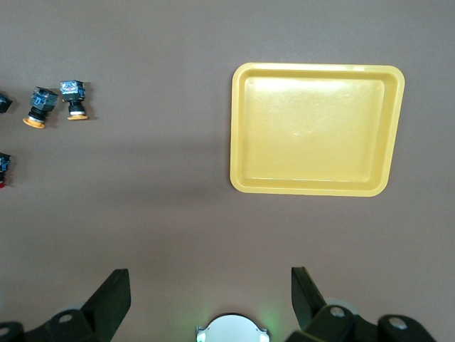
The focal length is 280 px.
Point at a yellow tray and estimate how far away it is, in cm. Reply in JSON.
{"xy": [313, 127], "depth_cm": 57.6}
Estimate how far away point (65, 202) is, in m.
0.647
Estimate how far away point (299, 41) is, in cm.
53.4
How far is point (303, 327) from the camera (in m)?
0.120
